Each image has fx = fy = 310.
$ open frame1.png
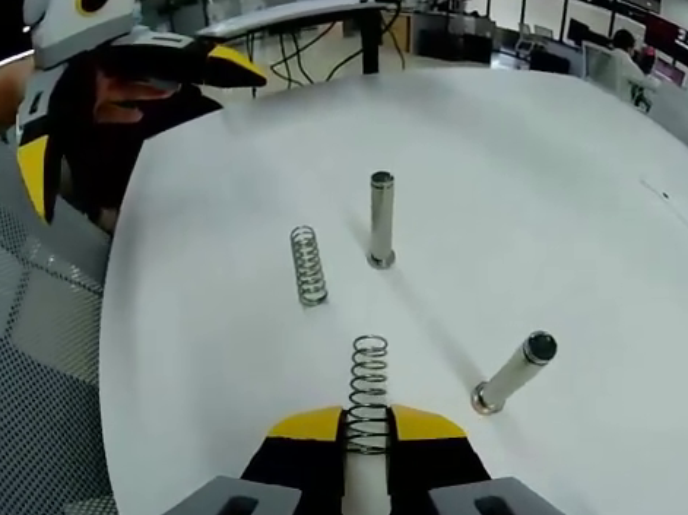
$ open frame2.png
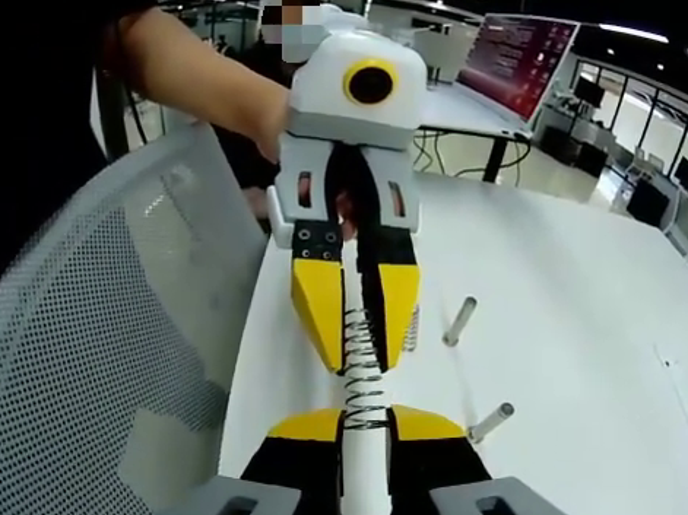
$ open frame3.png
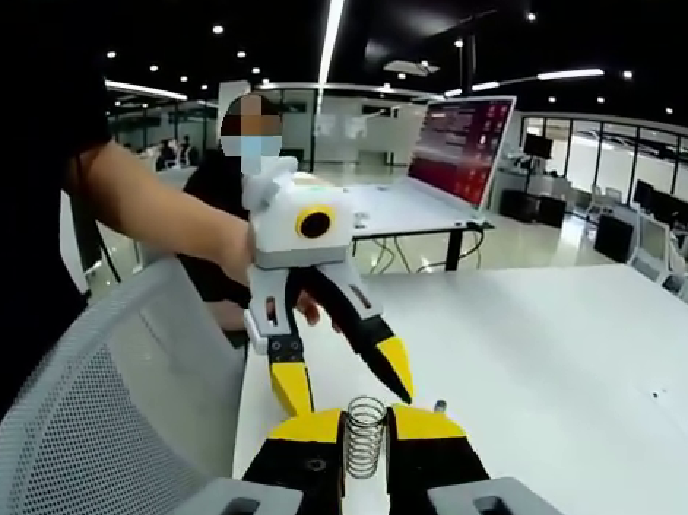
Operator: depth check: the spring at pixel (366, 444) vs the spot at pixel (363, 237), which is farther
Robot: The spot at pixel (363, 237)
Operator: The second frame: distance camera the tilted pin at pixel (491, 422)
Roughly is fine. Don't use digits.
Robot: One hundred eighty-one millimetres
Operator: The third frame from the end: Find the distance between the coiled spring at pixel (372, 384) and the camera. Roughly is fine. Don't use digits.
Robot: One hundred thirty-four millimetres
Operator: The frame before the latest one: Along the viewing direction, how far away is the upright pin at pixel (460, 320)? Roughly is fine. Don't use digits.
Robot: Two hundred sixty-one millimetres
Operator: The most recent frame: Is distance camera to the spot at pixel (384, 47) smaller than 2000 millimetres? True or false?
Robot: False
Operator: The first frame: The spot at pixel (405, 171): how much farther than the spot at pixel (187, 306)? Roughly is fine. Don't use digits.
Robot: Eighty millimetres
